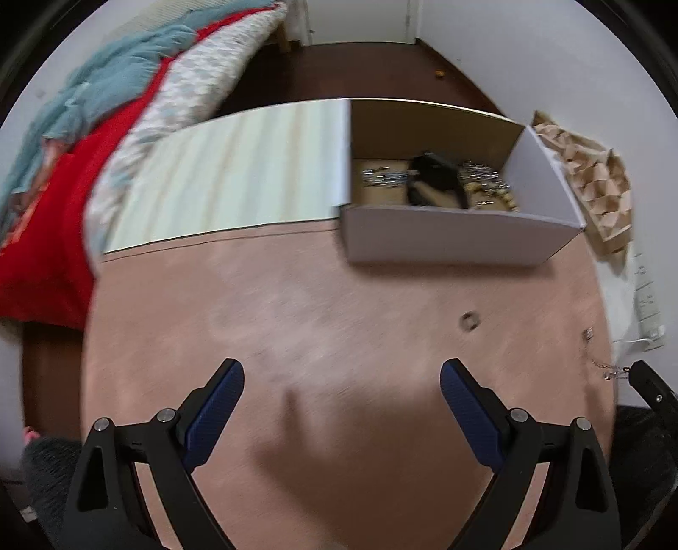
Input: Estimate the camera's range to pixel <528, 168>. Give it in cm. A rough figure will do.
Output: 18 centimetres.
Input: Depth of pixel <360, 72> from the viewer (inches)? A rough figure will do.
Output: 44 inches or so.
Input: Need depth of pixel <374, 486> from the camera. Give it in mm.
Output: Roughly 137 millimetres from the viewpoint.
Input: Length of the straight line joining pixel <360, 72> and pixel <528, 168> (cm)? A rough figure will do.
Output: Looks like 147 centimetres.
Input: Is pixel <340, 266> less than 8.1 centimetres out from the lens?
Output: no
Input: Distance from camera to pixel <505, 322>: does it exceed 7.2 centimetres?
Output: yes
